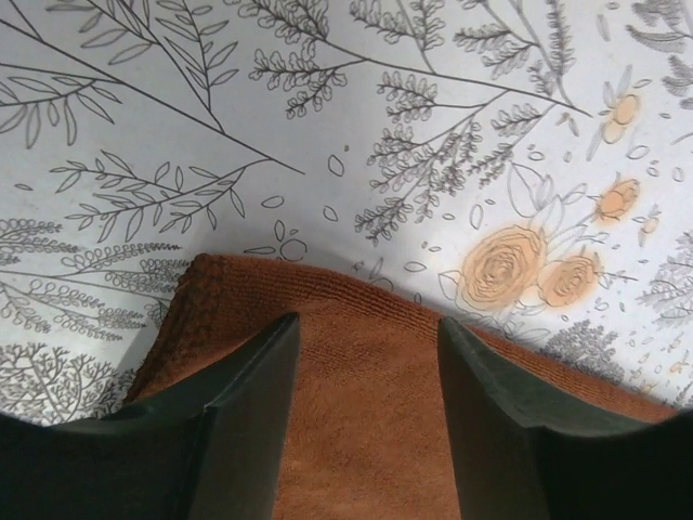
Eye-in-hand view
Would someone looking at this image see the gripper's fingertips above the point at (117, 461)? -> Yes.
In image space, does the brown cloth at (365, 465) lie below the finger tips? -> Yes.
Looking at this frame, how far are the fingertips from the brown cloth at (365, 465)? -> Roughly 3.5 inches.
